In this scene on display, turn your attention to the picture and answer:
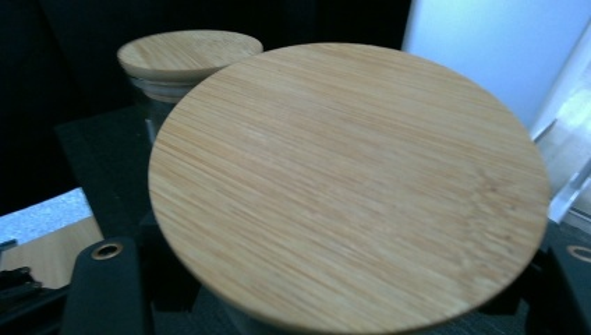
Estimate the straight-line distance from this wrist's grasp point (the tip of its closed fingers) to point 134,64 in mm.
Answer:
95

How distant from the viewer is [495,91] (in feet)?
4.75

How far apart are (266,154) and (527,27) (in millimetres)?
1635

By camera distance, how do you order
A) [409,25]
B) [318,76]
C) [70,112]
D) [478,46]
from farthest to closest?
[409,25] > [478,46] > [70,112] > [318,76]

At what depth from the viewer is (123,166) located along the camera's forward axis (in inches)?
8.19

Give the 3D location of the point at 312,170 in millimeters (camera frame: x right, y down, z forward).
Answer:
(5, 1, 76)

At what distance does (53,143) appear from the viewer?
102.1 cm

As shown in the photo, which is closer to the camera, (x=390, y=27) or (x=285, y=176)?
(x=285, y=176)

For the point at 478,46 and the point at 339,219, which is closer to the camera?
the point at 339,219

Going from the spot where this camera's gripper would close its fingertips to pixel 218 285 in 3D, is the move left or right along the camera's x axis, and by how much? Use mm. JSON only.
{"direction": "left", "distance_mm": 24}

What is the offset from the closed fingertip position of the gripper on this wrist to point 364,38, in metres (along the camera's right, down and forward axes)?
(0.317, -0.609, 1.284)

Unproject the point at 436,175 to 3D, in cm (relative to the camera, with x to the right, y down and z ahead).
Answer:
(3.6, 0.2, 7.5)

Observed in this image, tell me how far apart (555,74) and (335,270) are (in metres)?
1.68

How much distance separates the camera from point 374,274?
60 mm

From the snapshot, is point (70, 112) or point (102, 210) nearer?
point (102, 210)

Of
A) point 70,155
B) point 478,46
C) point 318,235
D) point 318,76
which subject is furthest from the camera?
point 478,46

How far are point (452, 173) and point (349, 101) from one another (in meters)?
0.04

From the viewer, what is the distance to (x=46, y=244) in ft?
1.36

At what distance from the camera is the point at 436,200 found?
0.233ft

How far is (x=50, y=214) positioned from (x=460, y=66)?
1.90 metres

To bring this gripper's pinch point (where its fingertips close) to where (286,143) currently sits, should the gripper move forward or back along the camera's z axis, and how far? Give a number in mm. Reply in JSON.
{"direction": "back", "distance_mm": 30}

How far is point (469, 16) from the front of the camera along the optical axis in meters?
1.37

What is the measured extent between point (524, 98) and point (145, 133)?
5.453 feet

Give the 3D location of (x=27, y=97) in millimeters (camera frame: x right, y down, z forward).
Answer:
(-808, -216, 910)

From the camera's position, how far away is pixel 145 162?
0.698ft

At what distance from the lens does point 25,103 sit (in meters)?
0.92

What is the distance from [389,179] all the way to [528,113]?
1.72 metres
